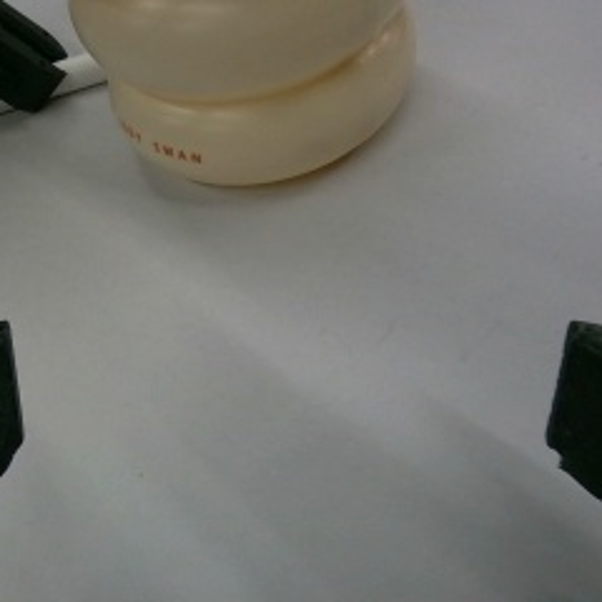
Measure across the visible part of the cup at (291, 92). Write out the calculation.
Real span ≈ 9.1 cm
Opposite edges: (111, 92), (405, 92)
Span in pixels = 405 − 111 = 294 px
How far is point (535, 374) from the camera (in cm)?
12.6
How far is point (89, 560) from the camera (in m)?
0.123
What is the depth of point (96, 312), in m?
0.163
